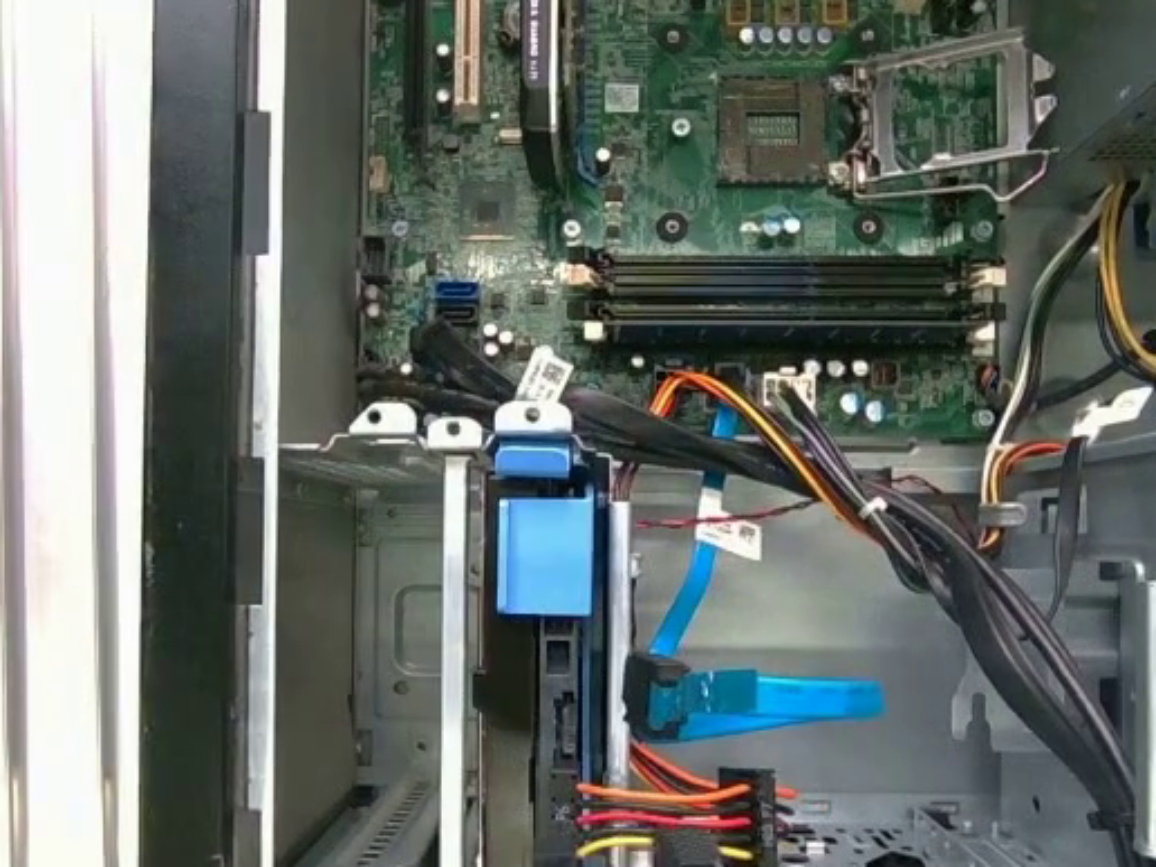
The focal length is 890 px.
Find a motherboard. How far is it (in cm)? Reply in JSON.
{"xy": [608, 157], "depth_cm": 33.8}
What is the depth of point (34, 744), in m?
0.37
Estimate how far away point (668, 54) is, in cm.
34.9
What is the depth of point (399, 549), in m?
0.36
